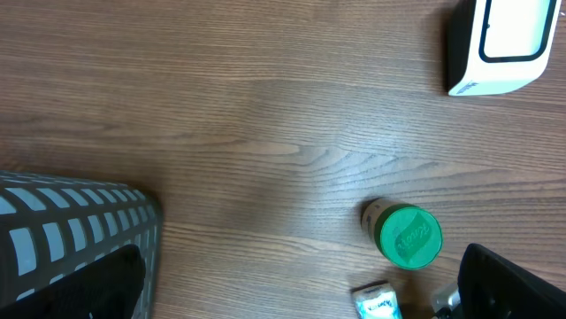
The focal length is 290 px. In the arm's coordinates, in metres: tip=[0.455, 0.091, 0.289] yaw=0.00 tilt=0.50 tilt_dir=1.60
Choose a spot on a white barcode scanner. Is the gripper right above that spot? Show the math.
White barcode scanner: at (500, 29)
Spot straight below the gripper: (286, 195)
Error right in the image ≈ 0.231 m
Error up in the image ≈ 0.187 m
Image right, in the arm's axes = (cos(yaw), sin(yaw)) = (cos(0.00), sin(0.00)) = (1.000, 0.000)
Image up, in the arm's axes = (-sin(yaw), cos(yaw)) = (0.000, 1.000)
Move = error right × image right + error up × image up = 0.231 × (1.000, 0.000) + 0.187 × (0.000, 1.000) = (0.231, 0.187) m
Target = tip + move = (0.455, 0.091) + (0.231, 0.187) = (0.686, 0.278) m
Length of the move = √(0.231² + 0.187²) = 0.297 m
Lined up (within 0.02 m)? 0.297 ≥ 0.02, so no
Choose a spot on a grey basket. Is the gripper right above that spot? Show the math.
Grey basket: at (72, 218)
Spot straight below the gripper: (286, 195)
Error right in the image ≈ -0.149 m
Error up in the image ≈ -0.005 m
Image right, in the arm's axes = (cos(yaw), sin(yaw)) = (cos(0.00), sin(0.00)) = (1.000, 0.000)
Image up, in the arm's axes = (-sin(yaw), cos(yaw)) = (0.000, 1.000)
Move = error right × image right + error up × image up = -0.149 × (1.000, 0.000) + (-0.005) × (0.000, 1.000) = (-0.149, -0.005) m
Target = tip + move = (0.455, 0.091) + (-0.149, -0.005) = (0.306, 0.086) m
Length of the move = √((-0.149)² + (-0.005)²) = 0.149 m
Lined up (within 0.02 m)? 0.149 ≥ 0.02, so no
